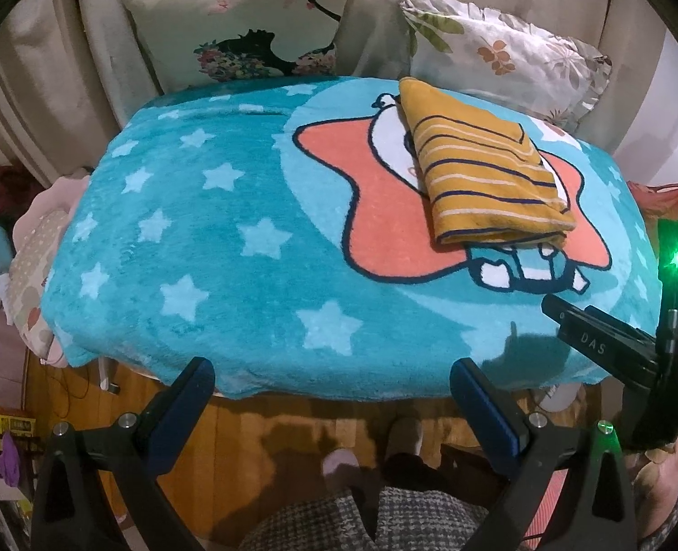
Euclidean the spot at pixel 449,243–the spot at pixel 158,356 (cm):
34
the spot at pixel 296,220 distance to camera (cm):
29
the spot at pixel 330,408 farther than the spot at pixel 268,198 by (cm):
58
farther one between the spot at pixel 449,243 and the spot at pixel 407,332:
spot at pixel 449,243
